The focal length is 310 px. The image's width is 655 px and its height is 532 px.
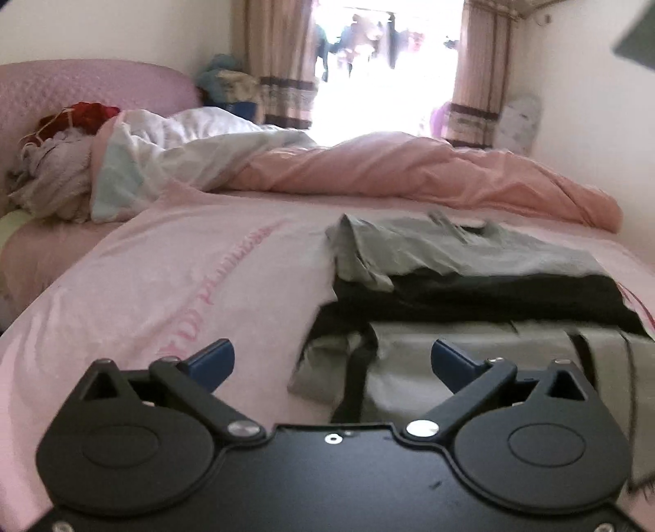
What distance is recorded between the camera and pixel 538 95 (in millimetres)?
2004

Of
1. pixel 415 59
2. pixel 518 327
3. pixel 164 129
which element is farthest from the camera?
pixel 415 59

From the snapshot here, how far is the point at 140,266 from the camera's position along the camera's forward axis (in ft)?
1.265

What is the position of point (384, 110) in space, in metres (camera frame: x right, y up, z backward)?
(0.527, 1.714, -2.953)

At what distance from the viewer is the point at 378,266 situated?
38.0 cm

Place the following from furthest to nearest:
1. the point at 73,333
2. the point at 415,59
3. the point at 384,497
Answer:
the point at 415,59 > the point at 73,333 > the point at 384,497

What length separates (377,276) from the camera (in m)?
0.357

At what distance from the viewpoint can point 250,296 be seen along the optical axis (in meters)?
0.360

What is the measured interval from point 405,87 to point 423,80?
0.218 metres

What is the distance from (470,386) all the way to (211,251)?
43.3cm

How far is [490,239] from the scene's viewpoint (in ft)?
1.775

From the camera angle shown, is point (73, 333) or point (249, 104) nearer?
point (73, 333)

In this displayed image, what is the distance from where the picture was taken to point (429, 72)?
2.691 metres

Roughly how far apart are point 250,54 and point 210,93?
0.546 m

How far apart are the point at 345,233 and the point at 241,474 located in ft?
1.206

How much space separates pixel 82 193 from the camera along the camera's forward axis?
52.0 centimetres

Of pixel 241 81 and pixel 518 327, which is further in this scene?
pixel 241 81

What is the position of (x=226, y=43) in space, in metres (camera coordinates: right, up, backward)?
(-1.027, 2.149, -2.185)

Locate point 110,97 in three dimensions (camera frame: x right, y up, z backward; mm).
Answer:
(-971, 747, -899)

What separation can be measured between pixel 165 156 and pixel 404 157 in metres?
0.628

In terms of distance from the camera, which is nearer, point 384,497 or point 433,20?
point 384,497

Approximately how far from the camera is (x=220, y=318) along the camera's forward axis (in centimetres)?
31.9

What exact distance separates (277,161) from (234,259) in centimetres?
41.5
